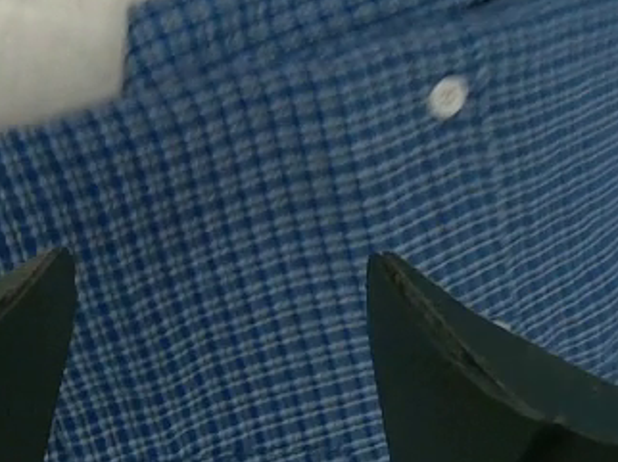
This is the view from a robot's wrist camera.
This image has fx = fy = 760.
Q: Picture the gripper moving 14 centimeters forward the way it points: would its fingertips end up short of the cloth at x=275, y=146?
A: no
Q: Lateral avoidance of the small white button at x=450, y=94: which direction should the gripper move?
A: left
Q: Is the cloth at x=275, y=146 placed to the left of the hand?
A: no
